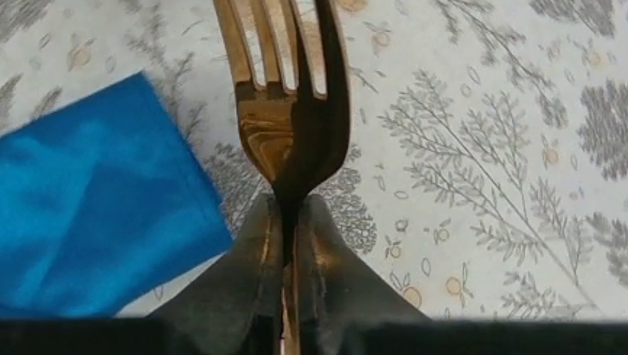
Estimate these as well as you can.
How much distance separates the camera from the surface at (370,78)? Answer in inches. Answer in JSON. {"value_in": 13.3}
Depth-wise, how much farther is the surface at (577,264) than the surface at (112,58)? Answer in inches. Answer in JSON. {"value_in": 1.9}
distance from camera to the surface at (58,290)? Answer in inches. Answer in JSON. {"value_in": 10.4}
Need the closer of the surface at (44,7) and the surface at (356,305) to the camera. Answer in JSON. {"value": "surface at (356,305)"}
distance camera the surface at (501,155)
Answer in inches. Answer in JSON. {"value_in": 13.8}
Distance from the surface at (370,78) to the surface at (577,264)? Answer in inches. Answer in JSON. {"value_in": 6.0}
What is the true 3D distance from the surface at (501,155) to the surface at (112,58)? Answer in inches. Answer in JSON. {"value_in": 8.4}
